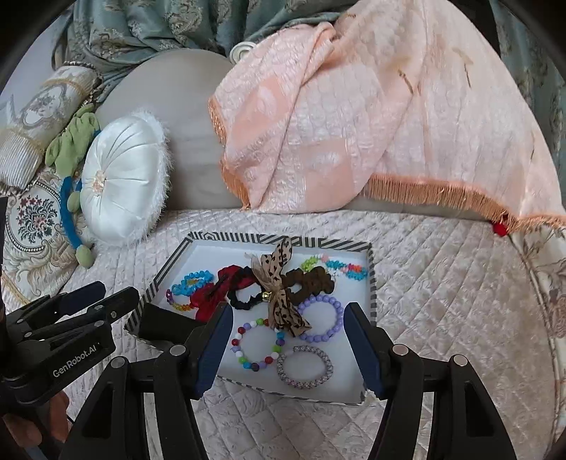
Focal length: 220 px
<question>Work out how far the point at (x=150, y=335) is from the camera's viewpoint. Report lengths in centimeters.</question>
<answer>23.8 centimeters</answer>
<question>Say the depth of the point at (x=421, y=182). Report lengths in centimeters.</question>
<answer>34.1 centimeters</answer>
<question>Is the point at (x=268, y=194) nearer than 70 centimeters to the camera or not?</question>
<answer>yes</answer>
<question>What is the distance between the camera and the point at (x=457, y=142)? Report lengths in centimeters.</question>
<answer>27.5 centimeters</answer>
<question>Which is farther out, the point at (x=309, y=70) or the point at (x=159, y=308)?</question>
<answer>the point at (x=309, y=70)</answer>
<question>I want to know how far the point at (x=298, y=129) is from the camera. Report lengths in centimeters.</question>
<answer>37.5 centimeters</answer>
<question>Tell me the distance between the point at (x=309, y=70) and the point at (x=298, y=129). Report lengths in centimeters.</question>
<answer>14.1 centimeters</answer>
